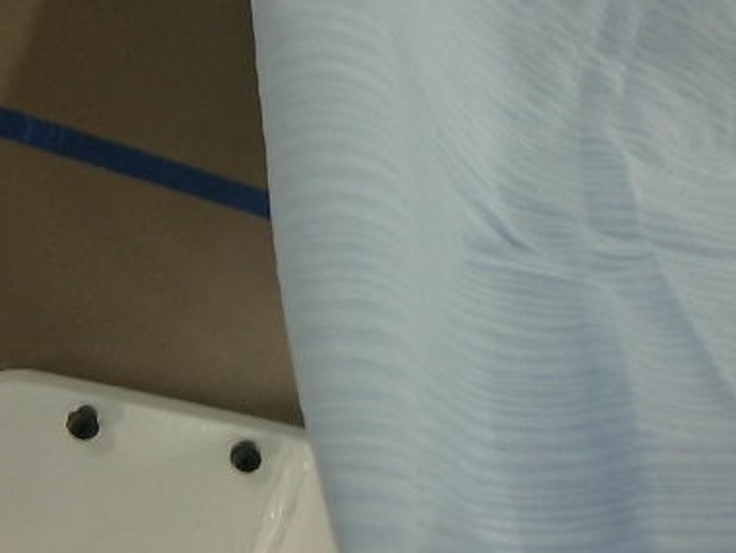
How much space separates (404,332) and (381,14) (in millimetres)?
76

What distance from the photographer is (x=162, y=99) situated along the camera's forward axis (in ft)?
1.004

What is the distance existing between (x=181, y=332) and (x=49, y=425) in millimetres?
55

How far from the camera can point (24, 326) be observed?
0.309 metres

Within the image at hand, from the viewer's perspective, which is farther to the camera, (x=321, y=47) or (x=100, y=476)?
(x=100, y=476)

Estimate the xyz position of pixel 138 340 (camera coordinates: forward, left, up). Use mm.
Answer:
(323, 82, -23)

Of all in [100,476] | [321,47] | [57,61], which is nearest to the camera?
[321,47]

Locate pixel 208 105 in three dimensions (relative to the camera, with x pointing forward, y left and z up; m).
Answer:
(0.312, 0.056, 0.060)

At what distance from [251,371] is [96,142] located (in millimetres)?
102

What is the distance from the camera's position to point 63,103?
295 mm

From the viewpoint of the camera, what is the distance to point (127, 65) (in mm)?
299

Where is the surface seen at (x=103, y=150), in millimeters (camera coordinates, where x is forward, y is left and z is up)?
(301, 90, 43)

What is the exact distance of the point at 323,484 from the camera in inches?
6.62

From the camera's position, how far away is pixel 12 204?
298mm

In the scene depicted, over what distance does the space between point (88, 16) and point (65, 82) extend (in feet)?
0.076

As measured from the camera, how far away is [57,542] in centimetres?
31.7

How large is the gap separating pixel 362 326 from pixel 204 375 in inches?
6.67

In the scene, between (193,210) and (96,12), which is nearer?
(96,12)

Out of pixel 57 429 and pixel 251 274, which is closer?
pixel 57 429

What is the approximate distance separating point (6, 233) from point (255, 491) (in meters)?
0.128

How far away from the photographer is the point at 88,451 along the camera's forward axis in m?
0.314

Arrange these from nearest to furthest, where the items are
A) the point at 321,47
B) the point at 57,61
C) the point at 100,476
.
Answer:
the point at 321,47, the point at 57,61, the point at 100,476

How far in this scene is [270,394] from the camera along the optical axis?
0.343 metres
